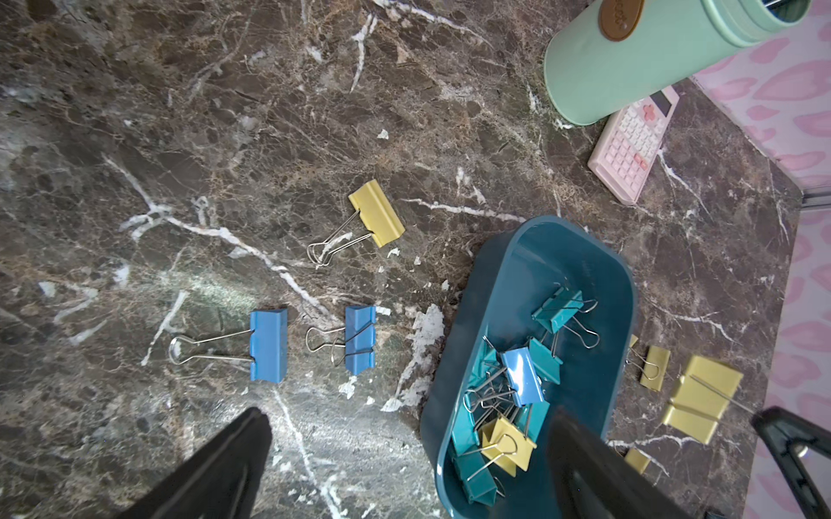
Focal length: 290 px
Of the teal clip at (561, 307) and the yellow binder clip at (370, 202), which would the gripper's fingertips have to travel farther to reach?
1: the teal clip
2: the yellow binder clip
1: the teal clip
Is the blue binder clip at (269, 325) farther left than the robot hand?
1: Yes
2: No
1: Yes
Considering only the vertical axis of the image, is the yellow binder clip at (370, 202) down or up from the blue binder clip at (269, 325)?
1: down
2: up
2: up
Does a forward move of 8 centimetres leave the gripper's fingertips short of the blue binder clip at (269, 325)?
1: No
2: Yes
2: Yes
